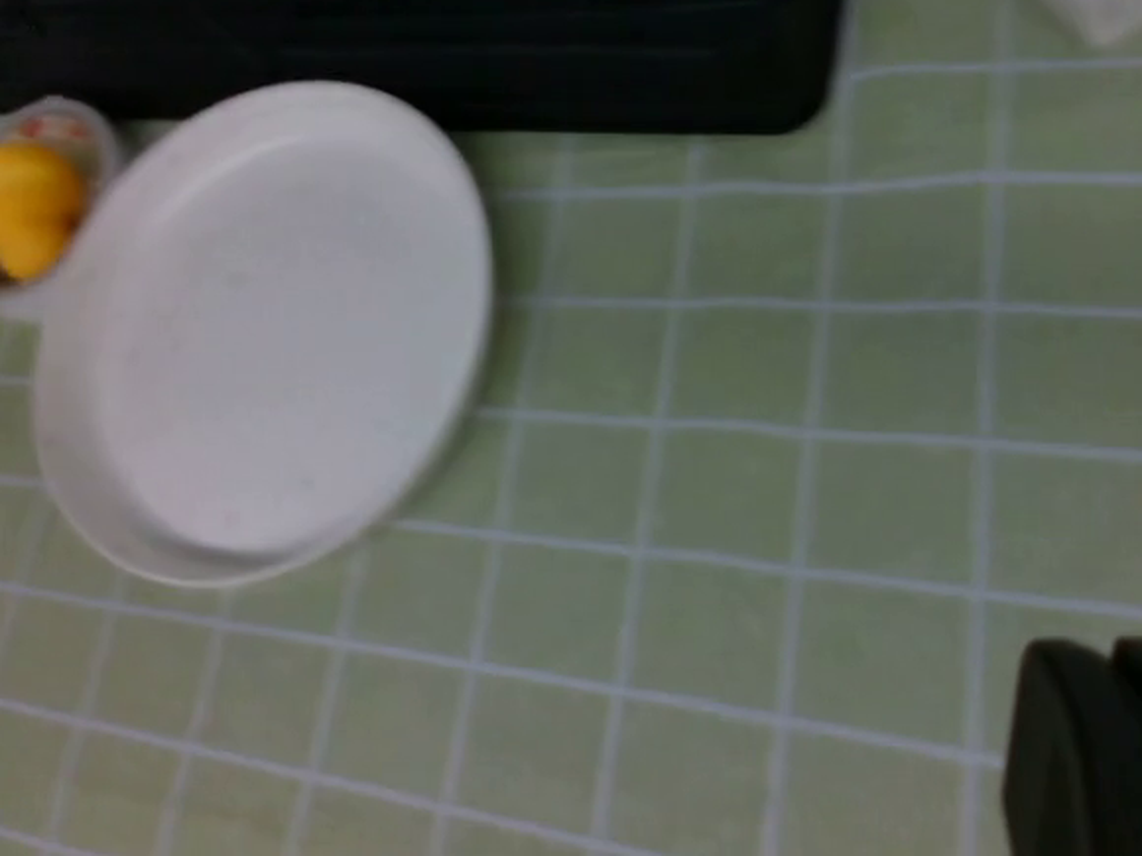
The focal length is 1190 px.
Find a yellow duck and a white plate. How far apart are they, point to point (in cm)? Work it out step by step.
Yellow duck: at (42, 185), depth ≈ 45.6 cm
White plate: at (268, 319), depth ≈ 43.2 cm
Gap in the image plane ≈ 10.6 cm
Depth gap = 45.6 - 43.2 = 2.4 cm
Total distance = √(gap in the image plane² + depth gap²) = √(10.6² + 2.4²) = 10.9 cm
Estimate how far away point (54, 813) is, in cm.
39.5
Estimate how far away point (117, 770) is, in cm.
39.1
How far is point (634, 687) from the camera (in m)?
0.333
